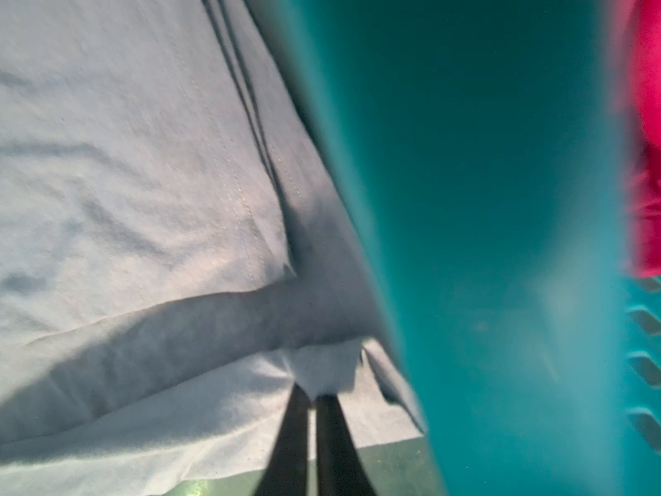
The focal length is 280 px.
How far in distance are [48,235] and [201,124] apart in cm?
9.7

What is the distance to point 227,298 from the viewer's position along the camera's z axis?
0.138 metres

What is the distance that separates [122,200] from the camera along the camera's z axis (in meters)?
0.116

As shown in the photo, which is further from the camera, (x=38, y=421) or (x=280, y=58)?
(x=38, y=421)

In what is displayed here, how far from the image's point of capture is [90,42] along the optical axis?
93mm

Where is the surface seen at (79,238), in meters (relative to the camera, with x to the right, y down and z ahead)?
(-0.121, -0.004, 0.124)

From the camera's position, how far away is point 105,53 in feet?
0.310

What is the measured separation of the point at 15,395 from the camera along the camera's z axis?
16.8 centimetres

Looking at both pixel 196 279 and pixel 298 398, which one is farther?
pixel 196 279

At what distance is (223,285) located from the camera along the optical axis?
134mm

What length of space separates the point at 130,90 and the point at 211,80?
3.3 cm

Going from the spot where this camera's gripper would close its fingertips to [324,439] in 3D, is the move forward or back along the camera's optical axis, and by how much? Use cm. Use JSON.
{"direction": "back", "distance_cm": 2.8}

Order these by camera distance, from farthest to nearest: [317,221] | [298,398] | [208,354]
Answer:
[208,354]
[317,221]
[298,398]

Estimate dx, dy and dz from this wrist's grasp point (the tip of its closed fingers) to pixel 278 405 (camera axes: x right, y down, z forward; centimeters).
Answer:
(-1.8, 3.0, 4.9)

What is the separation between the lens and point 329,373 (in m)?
0.134

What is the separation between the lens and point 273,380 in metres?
0.144

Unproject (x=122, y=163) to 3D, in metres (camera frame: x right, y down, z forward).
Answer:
(-0.090, -0.034, 0.110)

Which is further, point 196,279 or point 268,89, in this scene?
point 196,279

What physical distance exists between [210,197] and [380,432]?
0.152 metres

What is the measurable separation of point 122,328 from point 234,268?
3.08 inches

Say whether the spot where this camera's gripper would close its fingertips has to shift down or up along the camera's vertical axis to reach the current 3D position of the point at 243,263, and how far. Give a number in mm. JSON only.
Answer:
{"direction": "up", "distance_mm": 39}

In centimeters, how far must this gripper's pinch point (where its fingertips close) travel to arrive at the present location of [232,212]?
7.3

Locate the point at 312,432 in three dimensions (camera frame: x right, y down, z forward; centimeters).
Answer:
(-0.6, 5.1, 8.4)

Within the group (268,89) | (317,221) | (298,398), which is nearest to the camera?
(298,398)

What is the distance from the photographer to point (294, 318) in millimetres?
144

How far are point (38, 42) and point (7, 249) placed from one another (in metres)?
0.097

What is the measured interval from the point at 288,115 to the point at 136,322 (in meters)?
0.130
